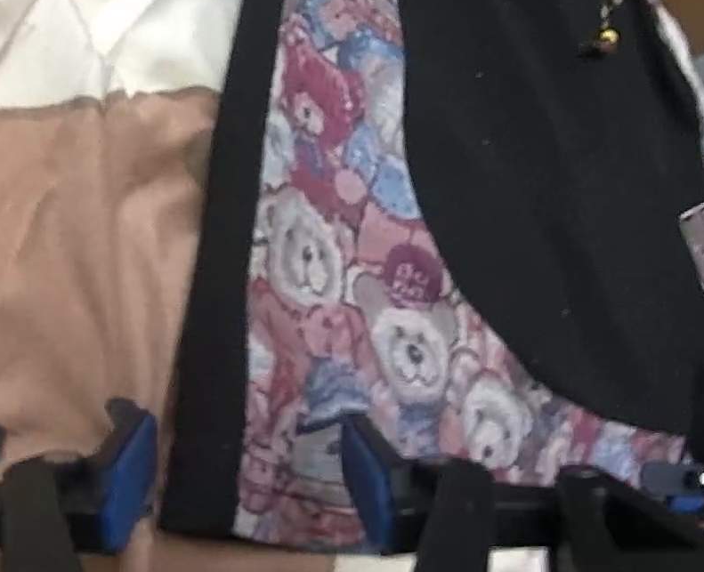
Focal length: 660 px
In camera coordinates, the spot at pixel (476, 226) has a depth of 251 mm.
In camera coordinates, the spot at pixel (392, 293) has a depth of 211 mm.
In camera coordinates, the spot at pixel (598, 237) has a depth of 332 mm.
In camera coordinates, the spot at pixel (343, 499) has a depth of 176 mm.
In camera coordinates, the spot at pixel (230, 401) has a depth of 156 mm.
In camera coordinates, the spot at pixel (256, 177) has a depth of 175 mm.
